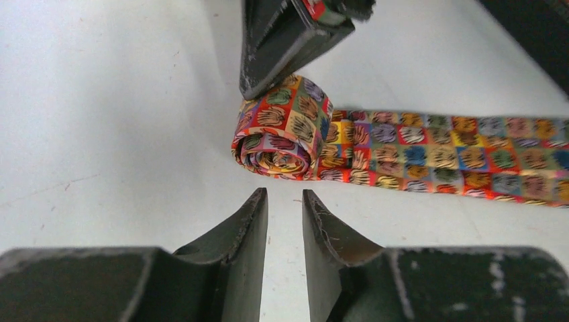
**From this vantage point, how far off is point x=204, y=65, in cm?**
27.6 cm

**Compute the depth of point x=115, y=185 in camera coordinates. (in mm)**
237 mm

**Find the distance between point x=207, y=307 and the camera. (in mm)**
51 mm

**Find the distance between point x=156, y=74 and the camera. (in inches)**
10.8 in

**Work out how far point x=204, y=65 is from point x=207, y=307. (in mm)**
262 mm

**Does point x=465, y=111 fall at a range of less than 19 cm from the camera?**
no

